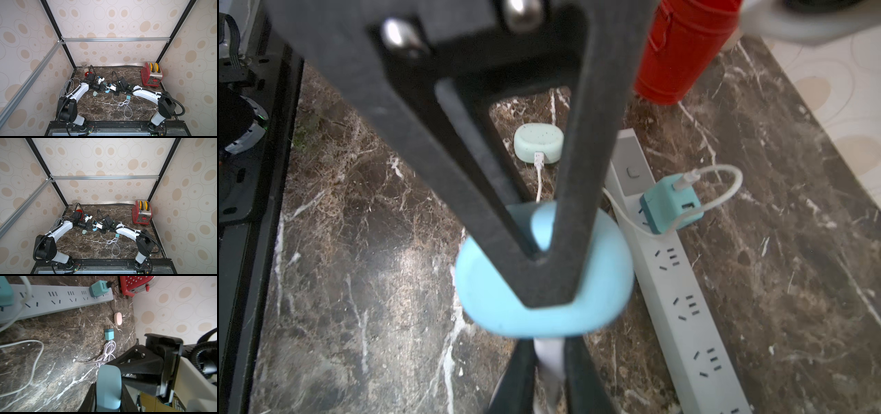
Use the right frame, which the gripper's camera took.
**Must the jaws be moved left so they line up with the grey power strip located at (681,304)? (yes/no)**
No.

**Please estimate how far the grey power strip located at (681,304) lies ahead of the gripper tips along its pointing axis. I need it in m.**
~0.090 m.

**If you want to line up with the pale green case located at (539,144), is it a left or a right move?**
Left.

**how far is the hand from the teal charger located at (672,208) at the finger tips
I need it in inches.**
~6.0 in.

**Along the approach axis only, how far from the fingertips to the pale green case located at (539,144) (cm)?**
~19.5 cm.

